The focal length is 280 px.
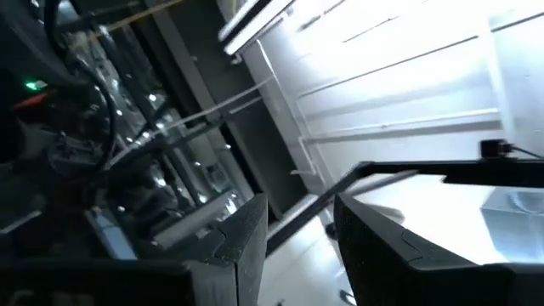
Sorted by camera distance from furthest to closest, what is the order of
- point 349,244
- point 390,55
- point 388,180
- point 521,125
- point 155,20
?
point 155,20, point 390,55, point 521,125, point 388,180, point 349,244

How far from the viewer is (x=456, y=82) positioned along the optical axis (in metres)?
1.728

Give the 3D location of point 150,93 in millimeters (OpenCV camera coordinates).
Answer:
(-1392, -707, 3080)

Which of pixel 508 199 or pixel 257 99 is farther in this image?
pixel 257 99

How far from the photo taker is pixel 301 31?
2.418 m

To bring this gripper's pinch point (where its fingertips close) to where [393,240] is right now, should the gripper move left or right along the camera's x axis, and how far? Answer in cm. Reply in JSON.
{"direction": "right", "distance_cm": 1.9}

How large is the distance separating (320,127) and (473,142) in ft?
4.787

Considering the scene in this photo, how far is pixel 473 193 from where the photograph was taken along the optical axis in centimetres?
239.4

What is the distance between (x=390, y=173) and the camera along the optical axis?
1041mm

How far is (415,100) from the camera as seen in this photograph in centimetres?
200.8

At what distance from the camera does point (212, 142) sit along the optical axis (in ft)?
11.742

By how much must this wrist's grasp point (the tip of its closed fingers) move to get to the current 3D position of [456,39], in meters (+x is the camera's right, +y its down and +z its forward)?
(1.047, -0.695, 1.471)

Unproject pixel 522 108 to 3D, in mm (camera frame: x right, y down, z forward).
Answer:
(1389, -267, 1527)

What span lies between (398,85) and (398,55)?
9.10 inches

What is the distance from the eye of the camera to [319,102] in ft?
9.162

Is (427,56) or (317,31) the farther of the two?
(317,31)

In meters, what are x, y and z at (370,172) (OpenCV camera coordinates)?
(0.370, 0.063, 1.066)

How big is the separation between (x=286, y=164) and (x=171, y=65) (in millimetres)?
1866

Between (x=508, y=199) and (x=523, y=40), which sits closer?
(x=523, y=40)

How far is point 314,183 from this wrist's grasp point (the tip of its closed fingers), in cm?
371.0

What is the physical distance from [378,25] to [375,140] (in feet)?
3.378

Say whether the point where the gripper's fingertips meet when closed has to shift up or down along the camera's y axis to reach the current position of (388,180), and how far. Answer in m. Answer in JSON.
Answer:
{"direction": "down", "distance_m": 0.073}

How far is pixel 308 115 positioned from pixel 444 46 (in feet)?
5.131

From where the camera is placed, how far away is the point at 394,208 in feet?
9.525

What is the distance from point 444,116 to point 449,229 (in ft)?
4.104

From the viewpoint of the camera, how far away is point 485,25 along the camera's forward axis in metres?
1.372

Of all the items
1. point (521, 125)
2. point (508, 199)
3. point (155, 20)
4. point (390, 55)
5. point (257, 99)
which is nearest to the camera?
point (521, 125)
